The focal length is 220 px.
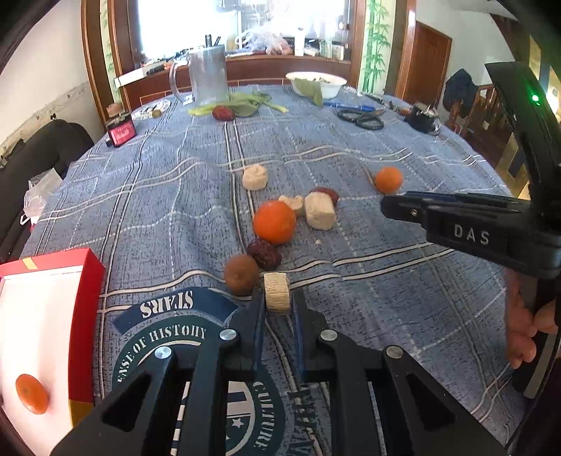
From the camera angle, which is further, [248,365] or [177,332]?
[177,332]

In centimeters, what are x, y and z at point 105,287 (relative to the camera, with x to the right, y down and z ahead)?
(-14.9, 4.3, 13.9)

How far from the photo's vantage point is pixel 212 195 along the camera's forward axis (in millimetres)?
200

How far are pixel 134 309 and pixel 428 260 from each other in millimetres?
246

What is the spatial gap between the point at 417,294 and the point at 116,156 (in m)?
0.455

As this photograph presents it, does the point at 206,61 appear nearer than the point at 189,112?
Yes

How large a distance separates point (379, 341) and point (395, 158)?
10.06 inches

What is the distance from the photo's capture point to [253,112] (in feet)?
1.181

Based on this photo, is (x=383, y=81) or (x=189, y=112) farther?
(x=383, y=81)

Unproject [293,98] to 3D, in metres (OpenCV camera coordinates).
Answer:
(0.036, -0.326, 0.431)

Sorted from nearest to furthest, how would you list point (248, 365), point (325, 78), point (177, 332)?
point (248, 365), point (177, 332), point (325, 78)

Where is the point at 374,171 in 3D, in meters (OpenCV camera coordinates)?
(0.118, -0.082, 0.239)

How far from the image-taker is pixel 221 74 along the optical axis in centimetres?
33.7

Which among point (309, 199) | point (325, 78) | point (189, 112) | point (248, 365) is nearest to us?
point (248, 365)

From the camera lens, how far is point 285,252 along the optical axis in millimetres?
165

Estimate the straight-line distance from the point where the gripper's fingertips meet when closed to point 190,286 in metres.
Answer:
0.060

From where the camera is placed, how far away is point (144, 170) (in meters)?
0.242

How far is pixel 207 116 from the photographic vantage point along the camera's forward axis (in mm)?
356

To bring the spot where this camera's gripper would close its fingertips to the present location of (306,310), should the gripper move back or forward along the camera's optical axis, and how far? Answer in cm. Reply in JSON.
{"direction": "back", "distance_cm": 3.5}

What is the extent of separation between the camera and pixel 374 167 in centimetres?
24.5

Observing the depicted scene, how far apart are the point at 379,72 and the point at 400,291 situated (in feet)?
3.915

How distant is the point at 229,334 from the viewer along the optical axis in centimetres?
7.5

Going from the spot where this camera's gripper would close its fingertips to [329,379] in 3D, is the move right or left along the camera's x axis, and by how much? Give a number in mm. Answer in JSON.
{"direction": "right", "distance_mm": 18}

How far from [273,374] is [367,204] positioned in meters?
0.174

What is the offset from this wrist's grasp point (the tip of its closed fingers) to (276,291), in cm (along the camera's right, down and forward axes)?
(-0.1, -0.6, -1.6)

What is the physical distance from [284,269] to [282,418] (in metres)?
0.102

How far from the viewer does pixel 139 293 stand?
0.138 m
